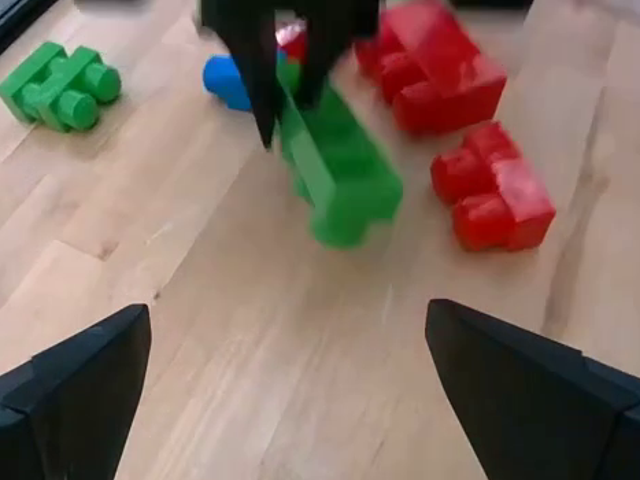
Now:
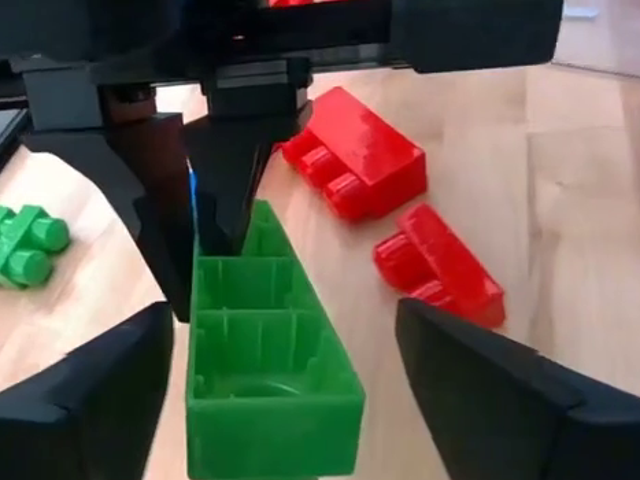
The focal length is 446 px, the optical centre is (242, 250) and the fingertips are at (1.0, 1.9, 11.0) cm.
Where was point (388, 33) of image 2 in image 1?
out of view
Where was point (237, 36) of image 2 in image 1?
out of view
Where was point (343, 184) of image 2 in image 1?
[416, 92]
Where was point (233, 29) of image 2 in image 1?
out of view
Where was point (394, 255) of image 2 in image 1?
[454, 164]
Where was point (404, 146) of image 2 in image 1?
[489, 68]
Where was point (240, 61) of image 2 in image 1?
out of view
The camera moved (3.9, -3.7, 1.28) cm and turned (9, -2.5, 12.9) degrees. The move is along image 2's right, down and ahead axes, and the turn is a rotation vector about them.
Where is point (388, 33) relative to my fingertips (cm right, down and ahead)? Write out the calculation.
Same point in image 1: out of view, so can't triangulate
Estimated depth ≈ 10.7 cm
Right of the camera = (x - centre x) · depth / focal length = (388 - 242) · 10.7 / 446 = 3.5 cm
Down from the camera = (y - centre y) · depth / focal length = (33 - 250) · 10.7 / 446 = -5.2 cm
From the fingertips = (right, down, depth) - fingertips = (3.5, -5.2, 10.7) - (1.0, 1.9, 11.0) = (2.5, -7.1, -0.3) cm
Would the fingertips close on that exact spot? no
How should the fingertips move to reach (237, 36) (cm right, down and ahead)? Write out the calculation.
Same point in image 1: out of view, so can't triangulate
Estimated depth ≈ 11.6 cm
Right of the camera = (x - centre x) · depth / focal length = (237 - 242) · 11.6 / 446 = -0.1 cm
Down from the camera = (y - centre y) · depth / focal length = (36 - 250) · 11.6 / 446 = -5.6 cm
From the fingertips = (right, down, depth) - fingertips = (-0.1, -5.6, 11.6) - (1.0, 1.9, 11.0) = (-1.1, -7.5, 0.6) cm
Would the fingertips close on that exact spot? no
